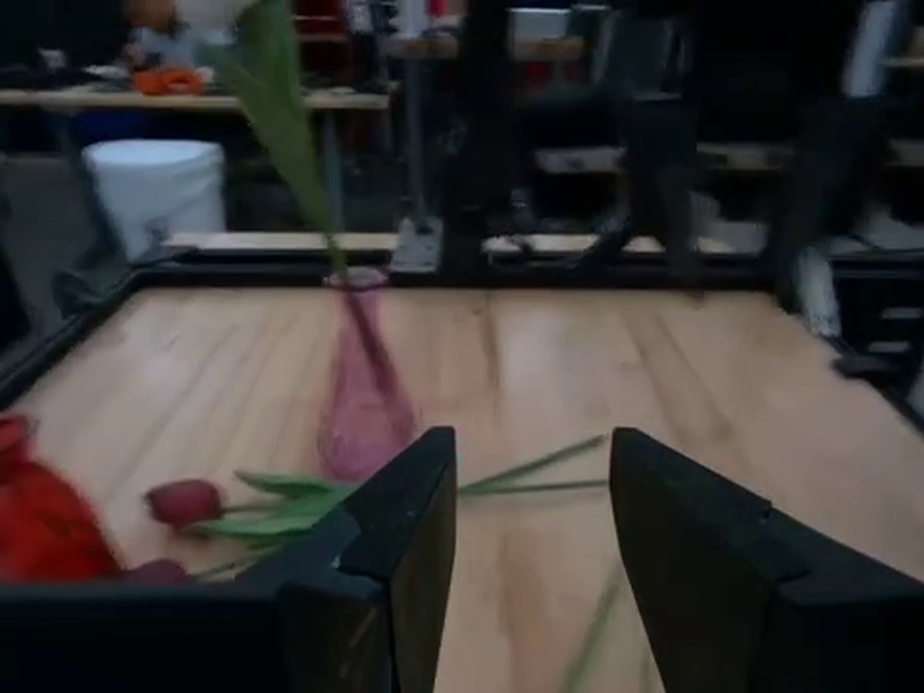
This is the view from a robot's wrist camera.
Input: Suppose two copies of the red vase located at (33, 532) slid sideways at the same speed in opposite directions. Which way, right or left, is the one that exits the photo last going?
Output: right
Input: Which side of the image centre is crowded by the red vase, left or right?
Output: left
